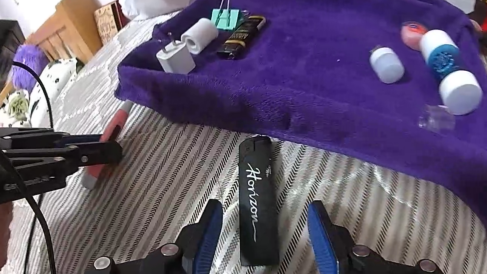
### Measure the width of the slim black plastic lighter from the image. Give it in metres.
Roughly 0.023 metres.

### What's the z-distance of the slim black plastic lighter from the camera? Give it in metres.
It's 0.126 metres away.

### depth of the striped bedspread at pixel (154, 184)
Give it in metres.
About 0.156 metres from the camera.

### how far apart the slim black plastic lighter at pixel (259, 203) and the striped bedspread
Give it in metres.
Approximately 0.084 metres.

